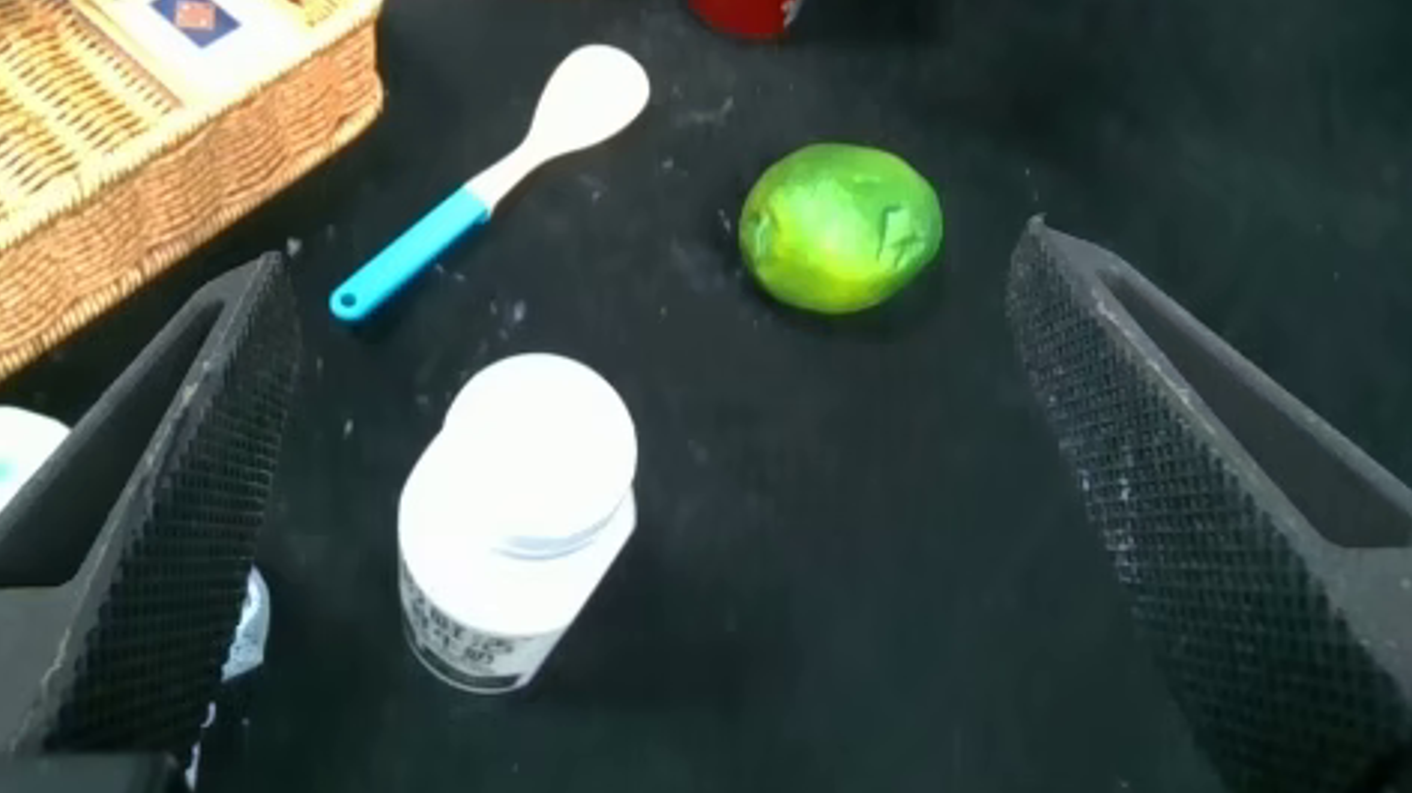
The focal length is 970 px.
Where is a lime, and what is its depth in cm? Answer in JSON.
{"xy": [842, 222], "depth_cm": 35.6}
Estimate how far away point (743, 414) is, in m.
0.370
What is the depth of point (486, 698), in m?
0.306
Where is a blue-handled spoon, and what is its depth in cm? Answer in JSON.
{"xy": [596, 97], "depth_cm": 42.8}
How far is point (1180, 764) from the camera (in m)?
0.329
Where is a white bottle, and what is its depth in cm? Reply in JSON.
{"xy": [516, 501], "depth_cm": 19.2}
